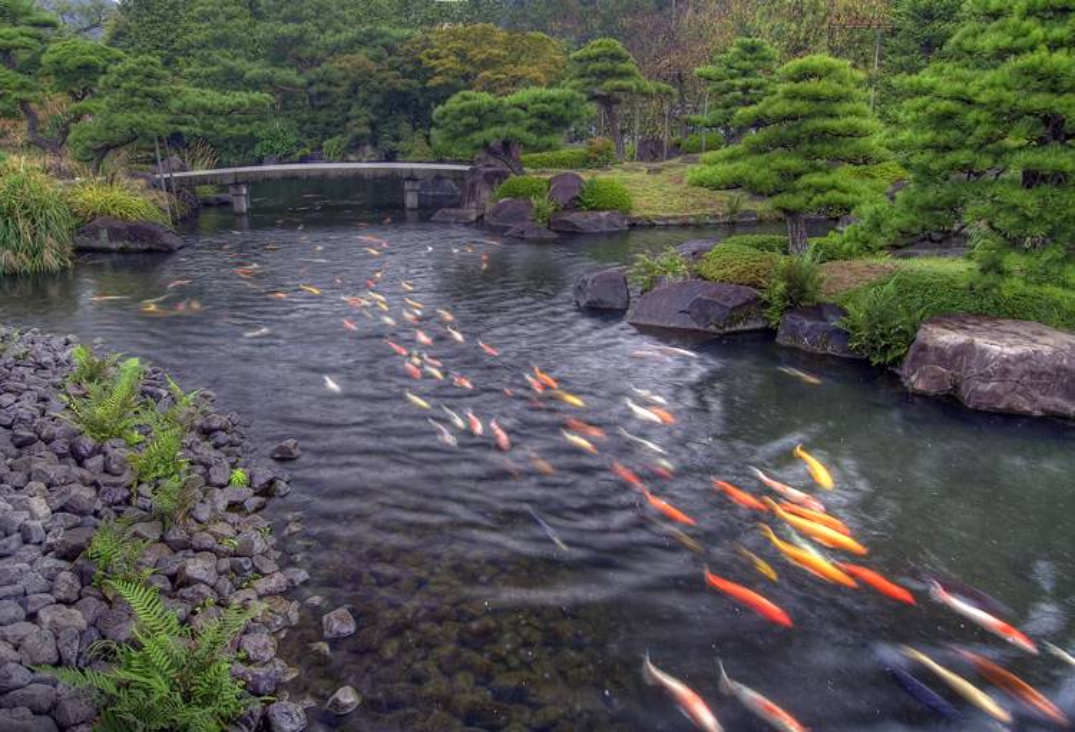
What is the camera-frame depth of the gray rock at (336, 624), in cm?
597.7
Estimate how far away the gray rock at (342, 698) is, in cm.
519.9
